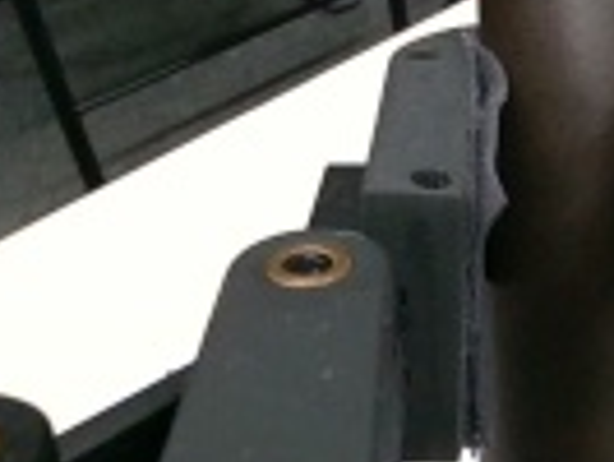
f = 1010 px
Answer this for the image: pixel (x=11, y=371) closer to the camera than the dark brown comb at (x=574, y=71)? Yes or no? No.
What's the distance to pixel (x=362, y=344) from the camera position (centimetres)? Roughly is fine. 7 cm.
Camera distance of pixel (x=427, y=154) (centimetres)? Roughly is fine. 8 cm.
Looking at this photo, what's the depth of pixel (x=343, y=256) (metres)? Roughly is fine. 0.08 m.
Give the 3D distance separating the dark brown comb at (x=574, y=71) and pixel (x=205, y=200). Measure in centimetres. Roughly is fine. 27 cm.
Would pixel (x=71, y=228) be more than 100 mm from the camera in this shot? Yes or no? Yes.
